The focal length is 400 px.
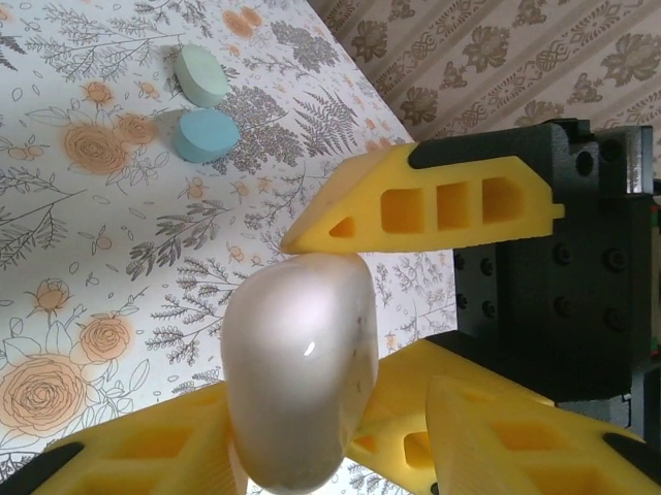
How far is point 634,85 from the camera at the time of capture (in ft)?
1.824

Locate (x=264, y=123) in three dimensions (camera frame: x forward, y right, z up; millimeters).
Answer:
(438, -75, 136)

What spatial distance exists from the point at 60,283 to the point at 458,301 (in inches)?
9.06

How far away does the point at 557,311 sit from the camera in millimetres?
121

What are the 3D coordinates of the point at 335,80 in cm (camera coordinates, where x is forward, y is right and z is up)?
(58.5, 0.2, 24.4)

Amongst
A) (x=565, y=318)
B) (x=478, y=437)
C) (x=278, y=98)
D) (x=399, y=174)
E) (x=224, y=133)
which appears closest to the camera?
(x=478, y=437)

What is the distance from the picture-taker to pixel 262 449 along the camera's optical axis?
67 millimetres

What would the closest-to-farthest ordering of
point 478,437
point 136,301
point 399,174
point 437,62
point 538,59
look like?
point 478,437
point 399,174
point 136,301
point 538,59
point 437,62

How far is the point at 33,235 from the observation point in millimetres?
243

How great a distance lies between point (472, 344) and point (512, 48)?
60.7 centimetres

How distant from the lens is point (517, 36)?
1.942 feet

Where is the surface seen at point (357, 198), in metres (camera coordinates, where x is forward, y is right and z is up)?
(0.093, 0.005, 0.011)

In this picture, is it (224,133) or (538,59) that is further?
(538,59)

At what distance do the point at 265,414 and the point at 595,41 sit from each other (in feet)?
2.270

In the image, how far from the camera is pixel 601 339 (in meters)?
0.108

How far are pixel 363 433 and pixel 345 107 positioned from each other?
52.8cm

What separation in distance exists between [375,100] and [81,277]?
0.520 metres

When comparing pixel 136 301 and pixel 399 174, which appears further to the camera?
pixel 136 301

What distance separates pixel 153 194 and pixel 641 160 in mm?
302

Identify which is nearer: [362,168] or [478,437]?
[478,437]

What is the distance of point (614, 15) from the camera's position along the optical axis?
0.535 m

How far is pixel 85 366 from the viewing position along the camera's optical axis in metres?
0.231

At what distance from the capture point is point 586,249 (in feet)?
0.357
